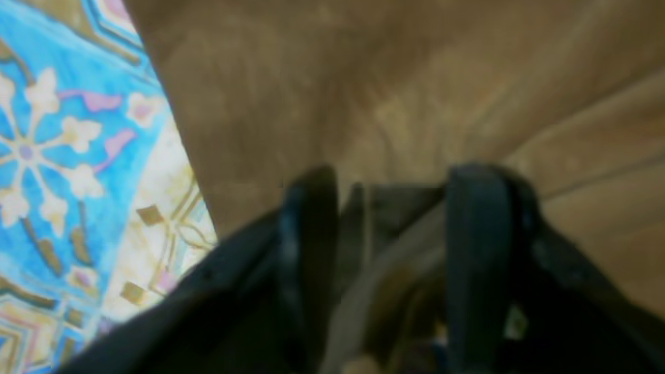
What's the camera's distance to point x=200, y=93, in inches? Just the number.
7.5
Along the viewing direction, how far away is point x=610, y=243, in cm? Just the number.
15.1
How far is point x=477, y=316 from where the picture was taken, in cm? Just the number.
8.6
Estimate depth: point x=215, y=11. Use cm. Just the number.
18.6
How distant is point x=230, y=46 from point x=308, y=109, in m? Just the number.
0.035
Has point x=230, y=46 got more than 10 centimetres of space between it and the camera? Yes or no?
yes
